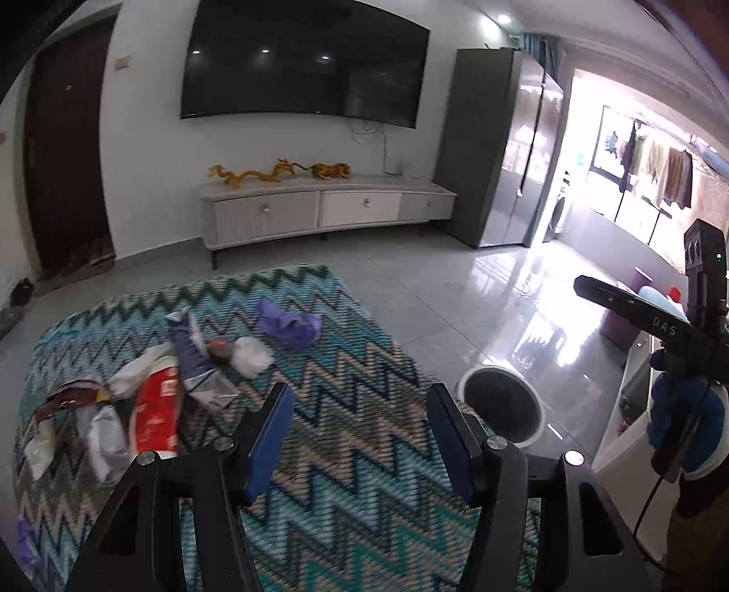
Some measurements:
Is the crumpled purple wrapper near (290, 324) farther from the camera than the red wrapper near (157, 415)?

yes

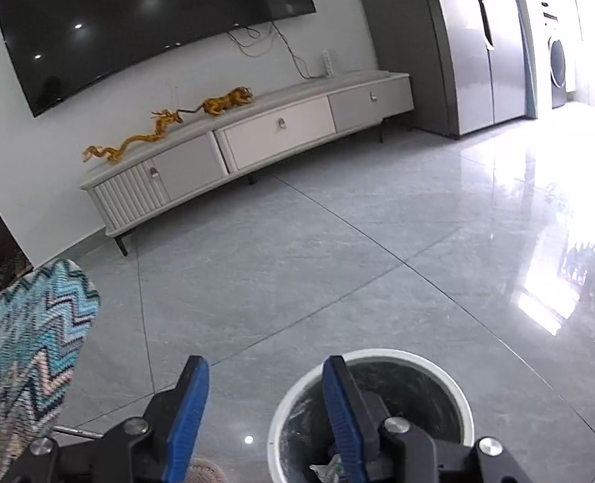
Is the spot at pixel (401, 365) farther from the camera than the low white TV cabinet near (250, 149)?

no

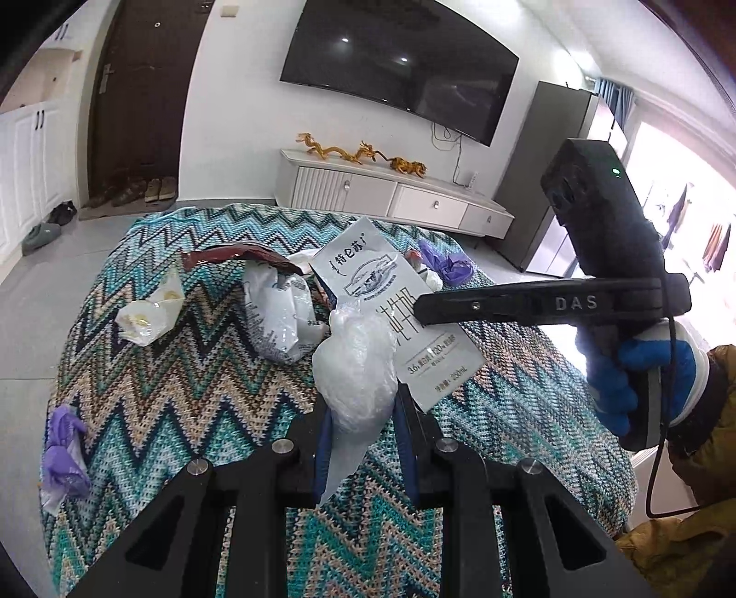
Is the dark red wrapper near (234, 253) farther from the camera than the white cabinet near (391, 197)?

no

